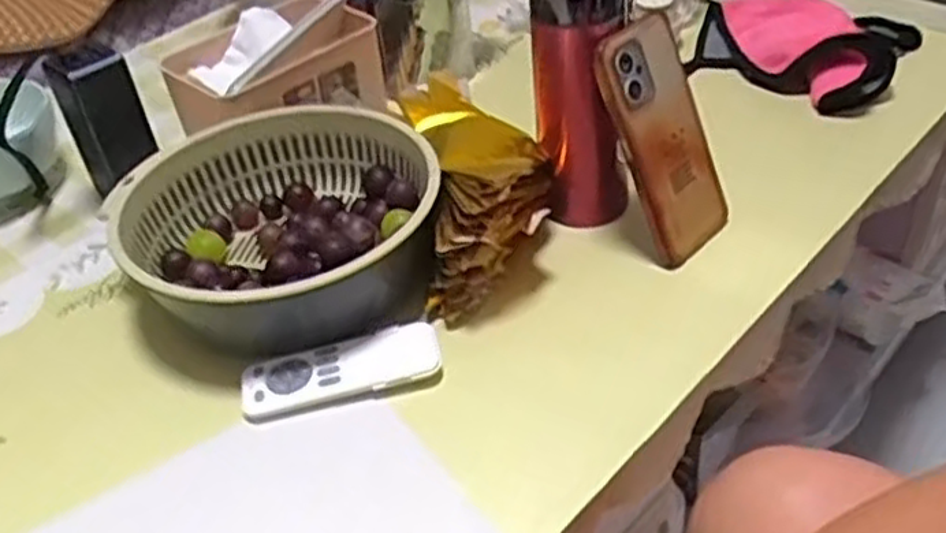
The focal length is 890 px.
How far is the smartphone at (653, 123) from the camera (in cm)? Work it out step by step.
Edges: (623, 27), (698, 250)
Real span across the line of sight ≈ 16.2 cm
Span in pixels = √((698 − 623)² + (250 − 27)²) = 235 px
Distance from the camera = focal length × real span / span in pixels = 890 × 16.2 / 235 = 61.4 cm
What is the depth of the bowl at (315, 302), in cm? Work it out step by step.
Edges: (108, 232), (430, 232)
Real span across the line of sight ≈ 23.1 cm
Span in pixels = 430 − 108 = 322 px
Distance from the camera = focal length × real span / span in pixels = 890 × 23.1 / 322 = 63.8 cm
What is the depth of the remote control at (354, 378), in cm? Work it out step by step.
Edges: (241, 396), (440, 345)
Real span across the line of sight ≈ 13.1 cm
Span in pixels = √((440 − 241)² + (396 − 345)²) = 205 px
Distance from the camera = focal length × real span / span in pixels = 890 × 13.1 / 205 = 56.9 cm
